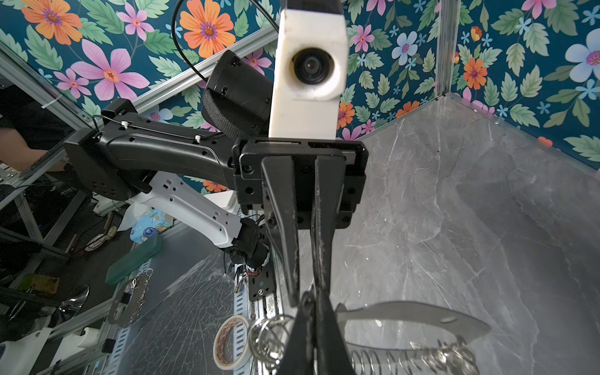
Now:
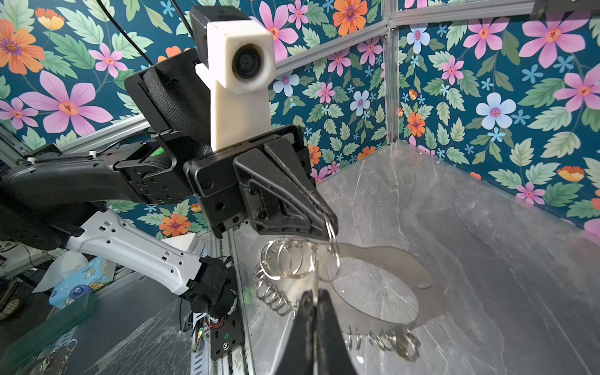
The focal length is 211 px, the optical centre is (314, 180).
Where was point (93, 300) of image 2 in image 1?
[160, 239]
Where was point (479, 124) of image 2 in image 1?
[565, 75]
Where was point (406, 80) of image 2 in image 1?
[469, 13]
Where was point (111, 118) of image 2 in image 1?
[148, 83]
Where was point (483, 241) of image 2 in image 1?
[537, 223]
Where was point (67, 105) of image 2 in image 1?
[110, 72]
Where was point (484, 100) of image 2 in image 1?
[581, 40]
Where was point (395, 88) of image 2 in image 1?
[453, 26]
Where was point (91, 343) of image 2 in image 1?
[162, 272]
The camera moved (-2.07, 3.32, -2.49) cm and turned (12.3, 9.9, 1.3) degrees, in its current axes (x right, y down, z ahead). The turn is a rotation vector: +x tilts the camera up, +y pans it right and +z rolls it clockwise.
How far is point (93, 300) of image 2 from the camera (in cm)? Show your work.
Match in image 1: (160, 239)
Lens distortion: small, but non-square pixels can throw off triangulation
Depth by eye ~ 62.8 cm
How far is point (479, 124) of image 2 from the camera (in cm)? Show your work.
Match in image 1: (565, 75)
Lens distortion: small
Without the rotation = (565, 75) rotated by (-12.3, -9.9, -1.3) degrees = (477, 134)
Disparity in y = 134 - 124 = 10 px
Pixels from centre = 134 - 180 = -46 px
Depth = (focal length * move down - pixels from centre * move ahead) / disparity = (211 * 3.32 - (-46) * (-2.49)) / 10 = (700.52 - 114.54) / 10 = 585.98 / 10 = 58.6 cm
